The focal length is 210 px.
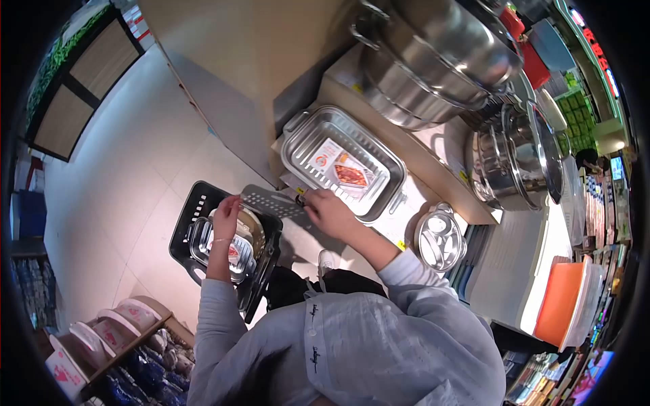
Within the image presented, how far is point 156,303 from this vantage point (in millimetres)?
1101

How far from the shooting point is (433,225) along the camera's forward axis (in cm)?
59.3

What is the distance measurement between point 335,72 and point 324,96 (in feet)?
0.344

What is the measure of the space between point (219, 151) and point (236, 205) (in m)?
0.906

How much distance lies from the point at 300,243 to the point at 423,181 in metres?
0.912

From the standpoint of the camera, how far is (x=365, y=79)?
0.387m

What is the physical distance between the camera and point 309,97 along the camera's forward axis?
541 mm

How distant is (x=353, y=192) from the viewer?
0.586 m

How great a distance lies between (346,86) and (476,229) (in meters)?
0.699

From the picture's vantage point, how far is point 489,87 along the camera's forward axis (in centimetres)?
25.0

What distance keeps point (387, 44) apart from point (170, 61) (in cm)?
67.4

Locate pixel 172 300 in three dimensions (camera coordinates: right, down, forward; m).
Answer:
(-1.105, 0.676, 1.093)

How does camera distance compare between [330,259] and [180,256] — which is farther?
[330,259]

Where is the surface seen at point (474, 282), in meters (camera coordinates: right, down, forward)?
(0.495, 0.254, 0.536)

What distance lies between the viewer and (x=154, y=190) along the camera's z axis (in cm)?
114.0

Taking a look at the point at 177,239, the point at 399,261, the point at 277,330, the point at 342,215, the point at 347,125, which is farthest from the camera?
the point at 177,239

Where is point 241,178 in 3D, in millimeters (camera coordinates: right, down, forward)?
(-548, -179, 1282)

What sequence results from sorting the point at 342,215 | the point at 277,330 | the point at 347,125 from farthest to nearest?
the point at 347,125 → the point at 342,215 → the point at 277,330

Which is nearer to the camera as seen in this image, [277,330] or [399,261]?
[277,330]

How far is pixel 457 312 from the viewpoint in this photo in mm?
225

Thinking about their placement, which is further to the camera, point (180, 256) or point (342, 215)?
point (180, 256)

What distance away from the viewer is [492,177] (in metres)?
0.482

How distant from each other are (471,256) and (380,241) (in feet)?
1.688
